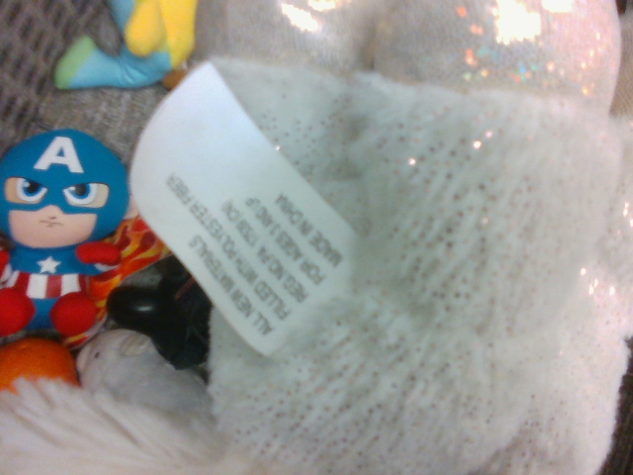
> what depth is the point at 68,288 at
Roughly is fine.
Approximately 41 cm
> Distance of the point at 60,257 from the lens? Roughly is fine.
Approximately 40 cm
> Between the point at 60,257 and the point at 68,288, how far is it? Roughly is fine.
Approximately 2 cm
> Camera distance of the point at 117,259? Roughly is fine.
Approximately 41 cm
